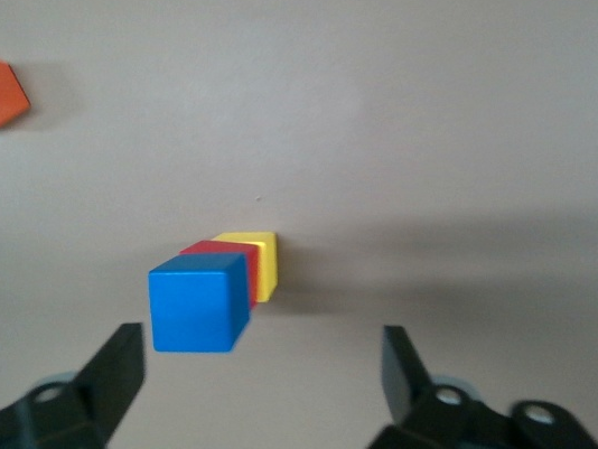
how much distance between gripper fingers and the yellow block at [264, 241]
~19.1 centimeters
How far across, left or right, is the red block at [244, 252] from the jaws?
left: 2.3 centimeters
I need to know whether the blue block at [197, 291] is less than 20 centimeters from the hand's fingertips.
yes
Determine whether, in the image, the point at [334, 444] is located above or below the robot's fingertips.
below
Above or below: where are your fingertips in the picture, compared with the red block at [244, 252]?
below
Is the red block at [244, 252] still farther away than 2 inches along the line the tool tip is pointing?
yes
